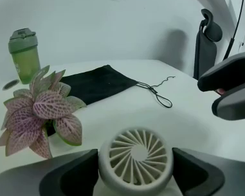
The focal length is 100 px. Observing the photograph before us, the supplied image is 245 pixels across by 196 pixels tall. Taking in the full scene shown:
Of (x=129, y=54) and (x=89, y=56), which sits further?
(x=129, y=54)

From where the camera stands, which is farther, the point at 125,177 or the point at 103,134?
the point at 103,134

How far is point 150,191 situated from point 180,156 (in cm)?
4.3

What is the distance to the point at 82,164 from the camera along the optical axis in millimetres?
70

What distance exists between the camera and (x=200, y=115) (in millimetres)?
182

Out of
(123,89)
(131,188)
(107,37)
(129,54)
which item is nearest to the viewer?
(131,188)

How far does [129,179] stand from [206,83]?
15.5cm

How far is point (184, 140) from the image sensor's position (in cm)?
13.3

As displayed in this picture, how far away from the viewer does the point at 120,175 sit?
0.075m

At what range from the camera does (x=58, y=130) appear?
71 mm

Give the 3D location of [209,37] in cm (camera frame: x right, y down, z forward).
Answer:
(56.0, -41.8, 43.5)

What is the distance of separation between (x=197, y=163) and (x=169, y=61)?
2.714ft

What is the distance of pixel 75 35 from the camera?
37.4cm

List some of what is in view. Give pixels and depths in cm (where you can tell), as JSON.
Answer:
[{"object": "pink-veined plant", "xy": [38, 112]}, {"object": "small round white fan", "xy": [136, 157], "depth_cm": 8.5}]

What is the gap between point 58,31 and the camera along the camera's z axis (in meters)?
0.335

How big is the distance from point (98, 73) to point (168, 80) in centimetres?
23.8

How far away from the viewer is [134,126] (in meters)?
0.104

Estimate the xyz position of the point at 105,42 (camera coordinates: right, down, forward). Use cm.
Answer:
(-9.1, -27.4, 45.1)
